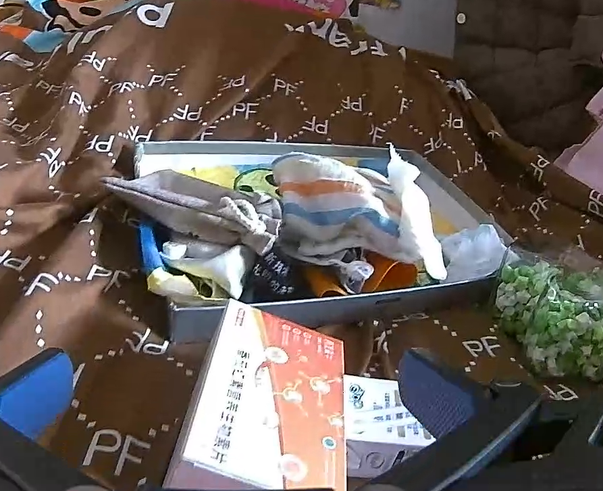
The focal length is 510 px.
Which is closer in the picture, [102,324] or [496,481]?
[496,481]

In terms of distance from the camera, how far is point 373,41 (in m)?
0.787

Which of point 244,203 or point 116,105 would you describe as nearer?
point 244,203

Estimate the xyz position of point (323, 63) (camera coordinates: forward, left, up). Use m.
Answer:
(0.698, -0.035, 0.260)

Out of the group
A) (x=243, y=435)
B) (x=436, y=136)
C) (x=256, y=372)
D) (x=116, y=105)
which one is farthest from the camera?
(x=436, y=136)

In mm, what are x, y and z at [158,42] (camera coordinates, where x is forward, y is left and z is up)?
(650, 196, 287)

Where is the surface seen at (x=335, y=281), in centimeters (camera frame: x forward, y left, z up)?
(40.3, -2.8, -2.8)

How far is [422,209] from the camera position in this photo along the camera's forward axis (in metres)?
0.398

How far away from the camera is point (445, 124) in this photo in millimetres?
666

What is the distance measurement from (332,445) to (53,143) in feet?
1.204

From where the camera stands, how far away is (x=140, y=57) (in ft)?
2.027

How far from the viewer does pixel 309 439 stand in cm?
22.7

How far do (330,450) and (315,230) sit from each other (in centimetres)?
19.6

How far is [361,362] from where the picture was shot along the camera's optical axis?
1.133 feet

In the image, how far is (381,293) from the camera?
1.241 ft

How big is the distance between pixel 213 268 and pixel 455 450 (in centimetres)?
30.8

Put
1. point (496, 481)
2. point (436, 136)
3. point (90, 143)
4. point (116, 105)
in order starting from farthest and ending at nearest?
point (436, 136), point (116, 105), point (90, 143), point (496, 481)

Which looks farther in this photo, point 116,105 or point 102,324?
point 116,105

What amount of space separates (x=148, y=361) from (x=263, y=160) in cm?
32.5

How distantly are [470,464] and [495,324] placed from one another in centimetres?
36.8

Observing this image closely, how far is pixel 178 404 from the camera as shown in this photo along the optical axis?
10.63 inches

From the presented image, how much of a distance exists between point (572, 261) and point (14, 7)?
1086 millimetres

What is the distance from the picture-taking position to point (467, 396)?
0.103 meters
